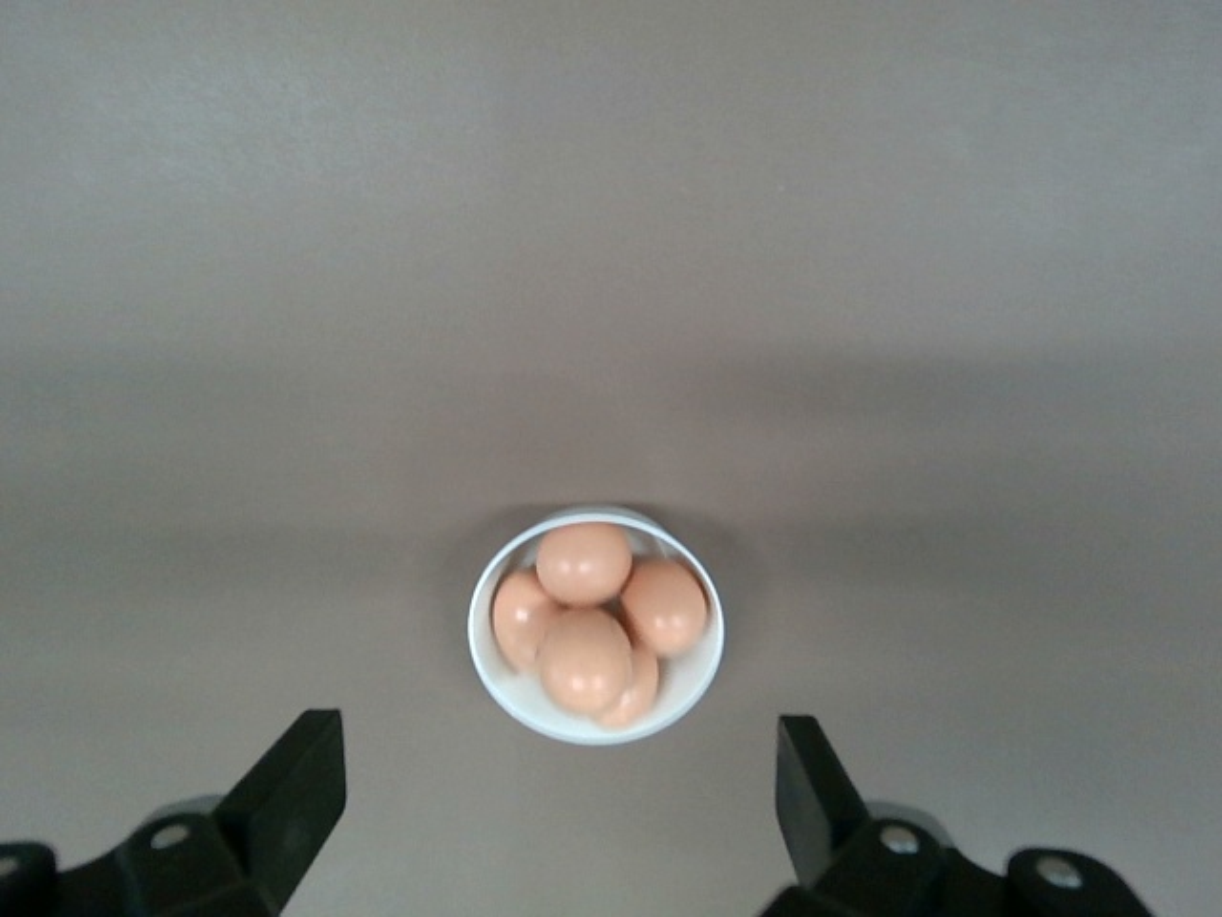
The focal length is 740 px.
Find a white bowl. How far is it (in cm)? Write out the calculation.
Position in the image: (690, 673)
Edge pixels: (511, 713), (680, 544)
Size in pixels = √((680 − 511)² + (713 − 544)²) = 239 px
True size ≈ 11.5 cm
Distance from the camera = focal length × true size / size in pixels = 740 × 11.5 / 239 = 35.6 cm
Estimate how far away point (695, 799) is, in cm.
42.5
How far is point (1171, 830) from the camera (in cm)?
43.0
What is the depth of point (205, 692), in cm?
40.5
